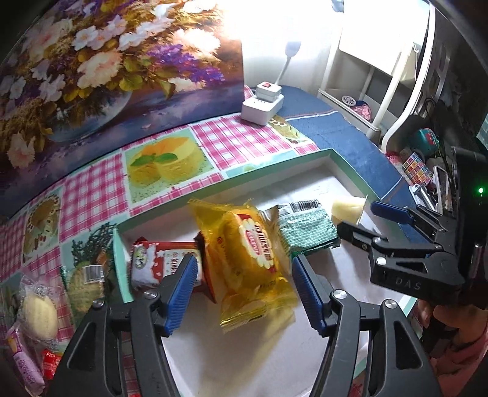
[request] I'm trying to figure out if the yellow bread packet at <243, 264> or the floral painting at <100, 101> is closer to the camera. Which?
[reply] yellow bread packet
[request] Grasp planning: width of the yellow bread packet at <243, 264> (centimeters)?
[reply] 5
